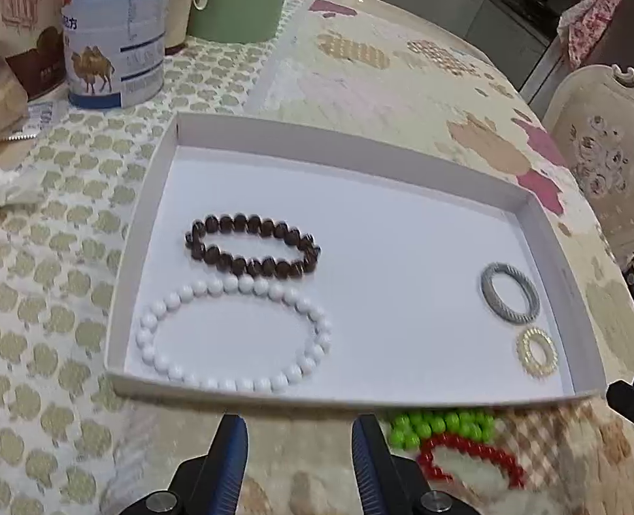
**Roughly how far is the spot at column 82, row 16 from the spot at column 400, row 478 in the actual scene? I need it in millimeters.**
I get 366 millimeters.

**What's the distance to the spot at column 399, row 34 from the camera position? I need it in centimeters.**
That's 65.2 centimeters.

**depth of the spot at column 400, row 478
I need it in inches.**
Roughly 3.2 inches.

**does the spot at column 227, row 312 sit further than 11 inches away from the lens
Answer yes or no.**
no

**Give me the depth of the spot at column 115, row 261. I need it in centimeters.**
22.9 centimeters, roughly.

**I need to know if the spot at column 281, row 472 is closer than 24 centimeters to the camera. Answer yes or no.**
yes

